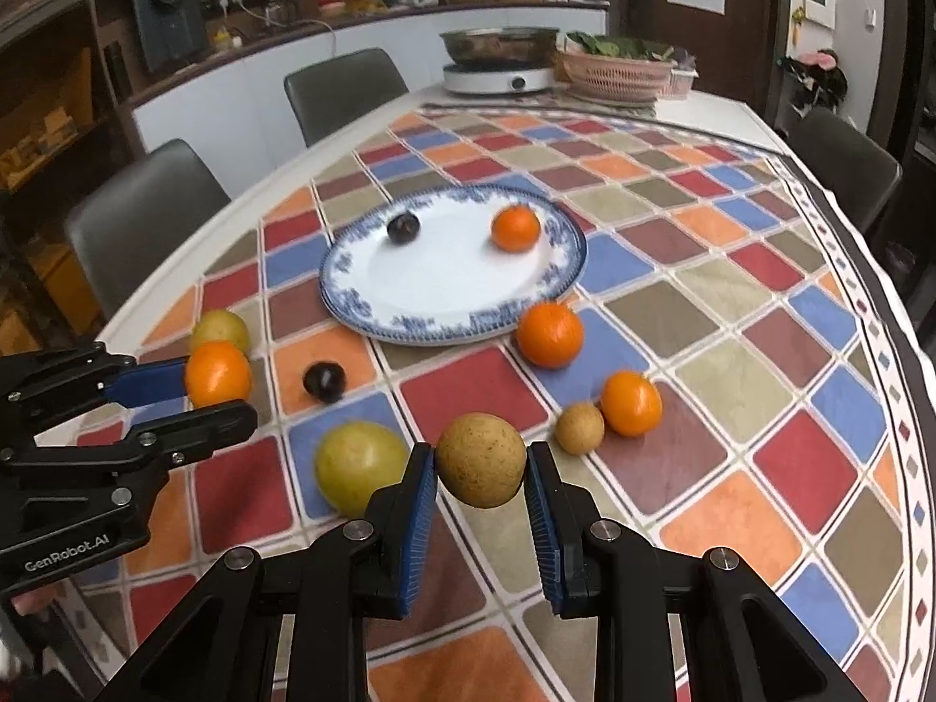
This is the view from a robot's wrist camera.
For the brown round fruit at column 481, row 468 to get to the dark plum, it must be dragged across the image to the left.
To reach the small brown fruit at column 579, row 427, the dark plum would have to move horizontally in the image, toward the right.
the depth move for the dark plum to reach the brown round fruit at column 481, row 468, relative to the camera, is closer
the brown round fruit at column 481, row 468 is the destination; in depth from the camera, the small brown fruit at column 579, row 427 goes closer
